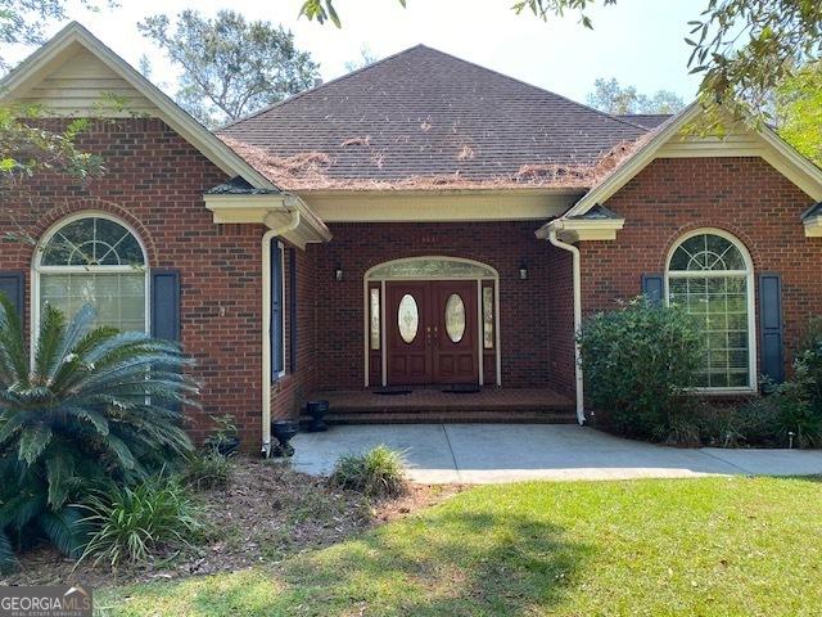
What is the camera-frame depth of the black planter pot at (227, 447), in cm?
702.0
